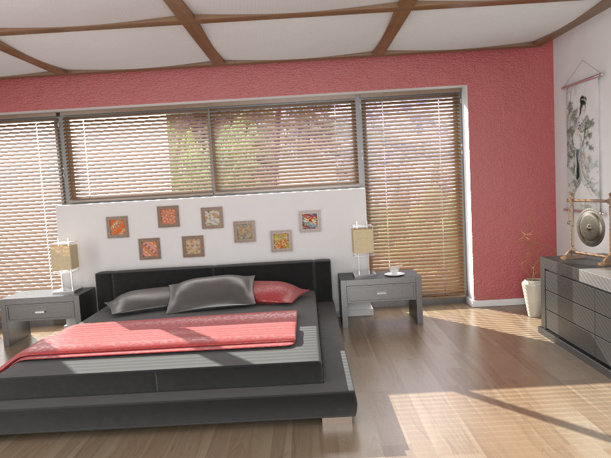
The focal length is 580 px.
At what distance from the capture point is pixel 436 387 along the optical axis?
11.6 feet

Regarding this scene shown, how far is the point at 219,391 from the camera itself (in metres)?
3.14

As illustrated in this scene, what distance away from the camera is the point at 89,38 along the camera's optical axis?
3961mm

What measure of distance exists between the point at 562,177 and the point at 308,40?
2.73 m

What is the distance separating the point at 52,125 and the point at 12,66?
1.03m

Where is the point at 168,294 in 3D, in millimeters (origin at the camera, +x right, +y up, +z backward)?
(-1145, -545, -4820)

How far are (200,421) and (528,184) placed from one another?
3884 mm

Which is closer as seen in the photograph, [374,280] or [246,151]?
[374,280]

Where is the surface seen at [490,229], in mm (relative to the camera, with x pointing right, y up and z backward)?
(1756, -6, -5520)

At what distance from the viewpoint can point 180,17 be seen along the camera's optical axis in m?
3.63

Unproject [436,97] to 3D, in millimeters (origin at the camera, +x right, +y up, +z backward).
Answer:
(1256, 1269, -5593)

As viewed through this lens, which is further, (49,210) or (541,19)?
(49,210)

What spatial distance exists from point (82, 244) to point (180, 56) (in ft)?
6.67

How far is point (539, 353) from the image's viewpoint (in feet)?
13.3

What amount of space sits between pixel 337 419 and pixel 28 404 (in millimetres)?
1664

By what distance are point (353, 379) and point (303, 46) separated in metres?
2.48

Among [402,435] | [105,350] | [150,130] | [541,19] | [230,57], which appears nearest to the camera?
[402,435]

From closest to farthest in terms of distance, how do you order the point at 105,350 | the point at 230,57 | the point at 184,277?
the point at 105,350
the point at 230,57
the point at 184,277

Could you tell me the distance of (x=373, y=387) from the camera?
3584 millimetres

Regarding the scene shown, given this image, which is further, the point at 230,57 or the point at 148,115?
the point at 148,115

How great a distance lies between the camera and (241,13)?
366 centimetres

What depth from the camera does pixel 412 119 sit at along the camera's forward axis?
18.5ft

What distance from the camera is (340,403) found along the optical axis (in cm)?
303
